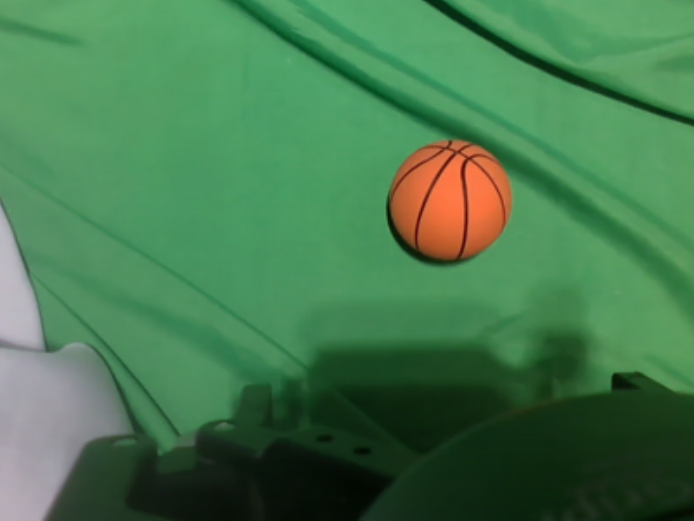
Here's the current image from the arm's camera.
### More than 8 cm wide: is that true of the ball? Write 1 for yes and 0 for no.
0

